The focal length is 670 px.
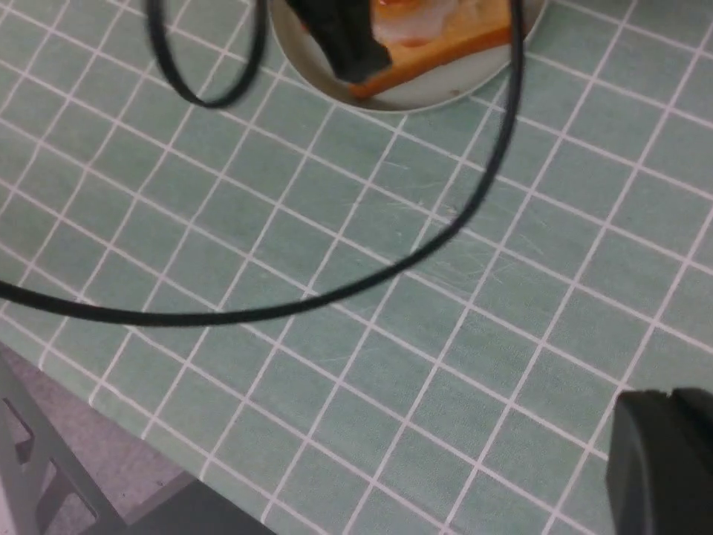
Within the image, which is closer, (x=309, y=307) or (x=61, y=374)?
(x=309, y=307)

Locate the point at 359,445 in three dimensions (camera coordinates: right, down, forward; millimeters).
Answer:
(2, 108, 405)

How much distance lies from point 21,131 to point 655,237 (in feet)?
1.51

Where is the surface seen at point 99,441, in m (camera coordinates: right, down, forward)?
(-0.223, 0.151, 0.601)

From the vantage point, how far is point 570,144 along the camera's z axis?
411 millimetres

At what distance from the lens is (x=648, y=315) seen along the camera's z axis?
1.232ft

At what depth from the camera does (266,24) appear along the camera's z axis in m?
0.47

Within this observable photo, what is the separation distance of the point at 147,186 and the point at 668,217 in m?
0.35

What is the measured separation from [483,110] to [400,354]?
0.17 m

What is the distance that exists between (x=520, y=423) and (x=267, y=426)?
0.16 meters

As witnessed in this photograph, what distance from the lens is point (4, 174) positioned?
20.81 inches

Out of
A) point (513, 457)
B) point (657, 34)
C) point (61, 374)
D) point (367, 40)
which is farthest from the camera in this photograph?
point (61, 374)

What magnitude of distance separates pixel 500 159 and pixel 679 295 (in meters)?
0.13

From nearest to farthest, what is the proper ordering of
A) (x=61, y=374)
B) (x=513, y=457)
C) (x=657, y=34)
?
(x=513, y=457), (x=657, y=34), (x=61, y=374)

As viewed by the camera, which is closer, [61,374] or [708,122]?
[708,122]

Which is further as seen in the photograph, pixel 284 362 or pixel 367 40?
pixel 284 362

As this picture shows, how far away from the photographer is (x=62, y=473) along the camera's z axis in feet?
1.94

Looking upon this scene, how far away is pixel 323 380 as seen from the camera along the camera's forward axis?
16.59 inches

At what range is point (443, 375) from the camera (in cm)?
40.1

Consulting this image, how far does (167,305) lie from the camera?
464 mm

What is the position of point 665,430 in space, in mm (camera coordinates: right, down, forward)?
(44, 23, 93)

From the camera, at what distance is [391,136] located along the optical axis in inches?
17.55

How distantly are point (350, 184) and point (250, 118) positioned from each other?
92 mm
